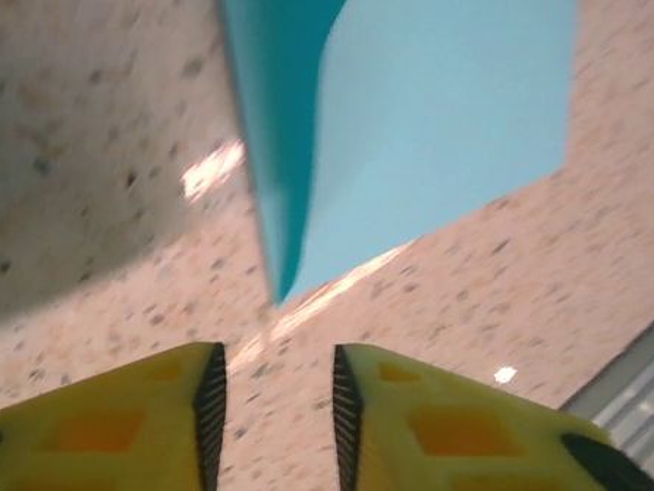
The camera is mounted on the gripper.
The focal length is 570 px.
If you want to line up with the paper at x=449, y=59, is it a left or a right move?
Right.
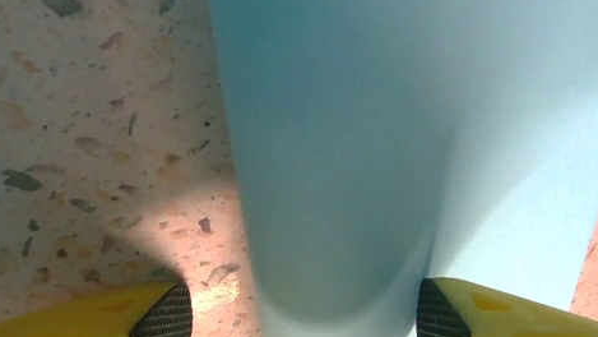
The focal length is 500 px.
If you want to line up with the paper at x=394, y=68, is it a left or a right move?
Right.
